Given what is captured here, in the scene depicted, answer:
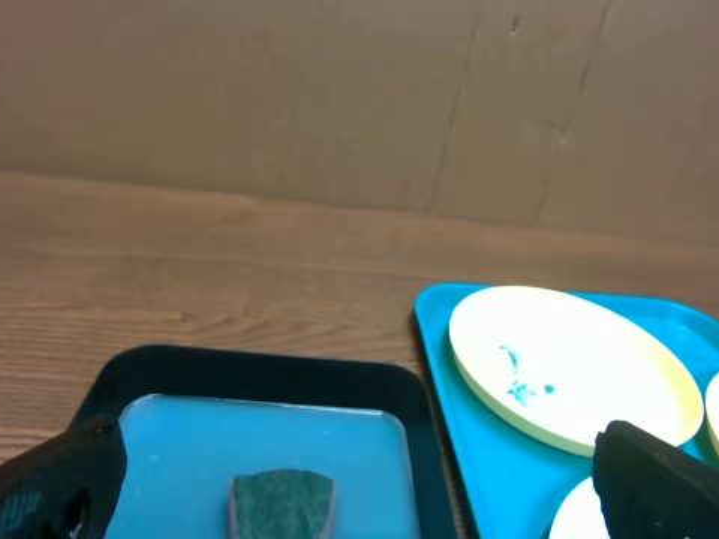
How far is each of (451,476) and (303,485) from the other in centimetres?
9.1

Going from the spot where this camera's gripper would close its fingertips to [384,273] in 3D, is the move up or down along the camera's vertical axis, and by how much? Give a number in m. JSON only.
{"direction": "up", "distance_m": 0.030}

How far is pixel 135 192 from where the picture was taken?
569mm

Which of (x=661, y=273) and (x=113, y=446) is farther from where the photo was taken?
(x=661, y=273)

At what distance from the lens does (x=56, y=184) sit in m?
0.559

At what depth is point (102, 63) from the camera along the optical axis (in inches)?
20.91

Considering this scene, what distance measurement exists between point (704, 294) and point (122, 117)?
69.6 cm

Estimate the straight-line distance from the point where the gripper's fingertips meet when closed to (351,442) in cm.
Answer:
21.0

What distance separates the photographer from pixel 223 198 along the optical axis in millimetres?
587

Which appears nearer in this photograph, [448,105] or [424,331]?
[424,331]

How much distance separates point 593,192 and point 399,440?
488 millimetres

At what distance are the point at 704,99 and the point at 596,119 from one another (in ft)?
0.430

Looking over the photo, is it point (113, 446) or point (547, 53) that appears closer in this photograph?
point (113, 446)

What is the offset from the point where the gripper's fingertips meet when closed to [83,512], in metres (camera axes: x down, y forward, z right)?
(0.008, -0.013, -0.047)

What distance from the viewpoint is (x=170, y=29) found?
0.517 metres

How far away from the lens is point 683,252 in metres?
0.647

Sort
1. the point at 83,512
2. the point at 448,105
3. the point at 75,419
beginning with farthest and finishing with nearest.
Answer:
the point at 448,105
the point at 75,419
the point at 83,512

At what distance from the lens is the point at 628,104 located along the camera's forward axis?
58.0cm

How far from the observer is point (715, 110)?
589 millimetres

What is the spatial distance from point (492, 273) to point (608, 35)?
0.302 m

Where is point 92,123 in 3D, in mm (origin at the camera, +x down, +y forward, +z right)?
(-170, 563, -310)

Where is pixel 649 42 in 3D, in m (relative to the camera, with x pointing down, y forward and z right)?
(-0.258, 0.546, 0.329)

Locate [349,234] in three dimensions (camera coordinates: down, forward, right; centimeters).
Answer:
(-4.0, 55.4, -1.1)

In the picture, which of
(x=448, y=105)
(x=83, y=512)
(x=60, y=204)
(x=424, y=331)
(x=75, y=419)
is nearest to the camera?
(x=83, y=512)

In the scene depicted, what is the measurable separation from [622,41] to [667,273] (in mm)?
275

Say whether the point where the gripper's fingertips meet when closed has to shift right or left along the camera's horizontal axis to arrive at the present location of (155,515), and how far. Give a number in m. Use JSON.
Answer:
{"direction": "left", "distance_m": 0.100}

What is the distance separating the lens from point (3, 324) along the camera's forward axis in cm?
35.0
